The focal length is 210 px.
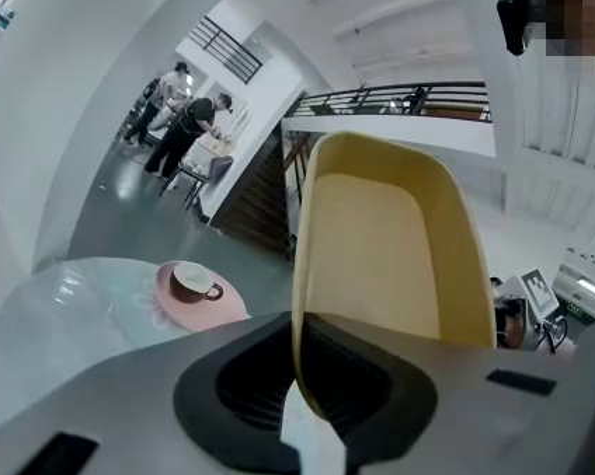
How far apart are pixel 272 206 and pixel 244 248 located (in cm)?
122.4

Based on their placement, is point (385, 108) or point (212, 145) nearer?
point (212, 145)

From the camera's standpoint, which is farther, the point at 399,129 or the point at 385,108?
the point at 385,108

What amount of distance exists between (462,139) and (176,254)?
3.086 m

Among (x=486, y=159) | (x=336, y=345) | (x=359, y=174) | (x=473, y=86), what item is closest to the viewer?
(x=336, y=345)

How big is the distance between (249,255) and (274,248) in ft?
2.493

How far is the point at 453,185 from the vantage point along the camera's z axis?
0.142 m

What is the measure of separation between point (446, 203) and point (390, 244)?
57 millimetres

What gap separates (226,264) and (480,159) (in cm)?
285.8

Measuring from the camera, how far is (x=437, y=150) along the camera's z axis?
2.238 m

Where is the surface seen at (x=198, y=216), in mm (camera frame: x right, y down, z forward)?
(-1176, -231, 2376)

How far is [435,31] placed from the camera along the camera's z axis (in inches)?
106.56

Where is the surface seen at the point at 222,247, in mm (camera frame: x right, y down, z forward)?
(-776, 112, 2140)

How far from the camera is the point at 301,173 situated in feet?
13.476

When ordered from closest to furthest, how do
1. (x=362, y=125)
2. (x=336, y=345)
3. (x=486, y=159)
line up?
(x=336, y=345), (x=486, y=159), (x=362, y=125)

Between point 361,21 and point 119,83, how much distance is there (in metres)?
6.092

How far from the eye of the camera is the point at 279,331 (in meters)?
0.092

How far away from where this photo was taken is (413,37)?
10.344ft

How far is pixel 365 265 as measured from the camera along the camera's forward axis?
15.2 cm

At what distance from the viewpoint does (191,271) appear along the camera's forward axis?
0.505 m

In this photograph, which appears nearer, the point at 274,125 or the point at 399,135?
the point at 274,125

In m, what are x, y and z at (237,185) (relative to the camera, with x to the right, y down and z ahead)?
(-0.684, -0.585, 2.313)

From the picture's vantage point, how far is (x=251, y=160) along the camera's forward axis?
2237 millimetres
